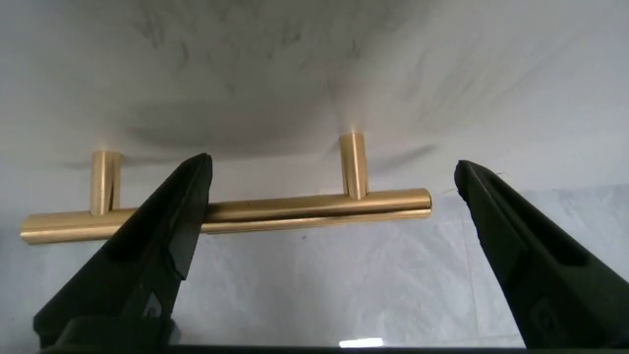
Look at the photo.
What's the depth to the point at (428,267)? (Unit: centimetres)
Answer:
The camera is 54.0 centimetres from the point at (428,267).
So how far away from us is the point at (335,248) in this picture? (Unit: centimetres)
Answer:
53.3 centimetres or so.
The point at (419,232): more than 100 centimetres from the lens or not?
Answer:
no
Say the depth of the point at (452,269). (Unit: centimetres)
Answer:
Depth: 54.2 centimetres.
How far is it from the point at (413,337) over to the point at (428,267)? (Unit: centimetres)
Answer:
Close to 11.5 centimetres.
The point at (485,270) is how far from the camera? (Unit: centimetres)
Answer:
It's roughly 54.5 centimetres from the lens.
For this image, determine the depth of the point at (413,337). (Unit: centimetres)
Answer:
About 52.5 centimetres from the camera.
